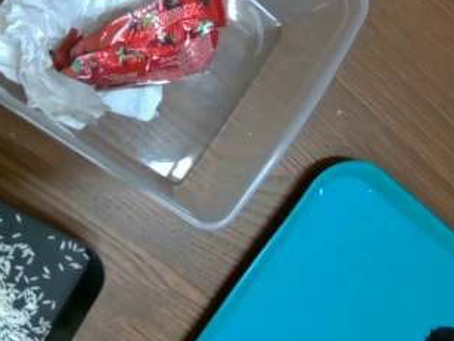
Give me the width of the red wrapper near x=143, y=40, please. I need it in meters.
0.048m
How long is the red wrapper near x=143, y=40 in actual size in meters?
0.112m
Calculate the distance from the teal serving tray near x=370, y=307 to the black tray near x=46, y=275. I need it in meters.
0.288m
